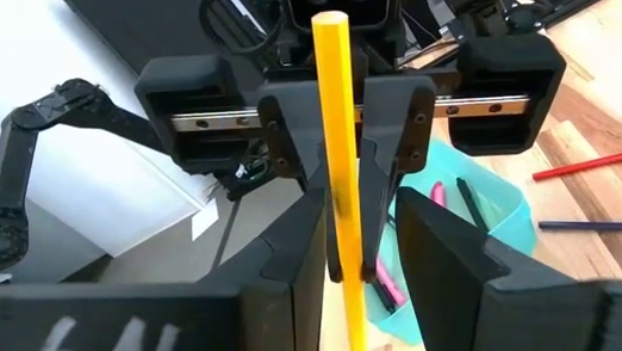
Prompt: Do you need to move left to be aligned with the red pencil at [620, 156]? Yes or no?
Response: No.

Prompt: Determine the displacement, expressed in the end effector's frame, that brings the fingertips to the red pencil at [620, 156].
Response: Right: 28.7 cm, down: 10.1 cm and forward: 26.4 cm.

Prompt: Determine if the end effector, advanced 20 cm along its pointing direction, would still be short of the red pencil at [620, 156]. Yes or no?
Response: Yes.

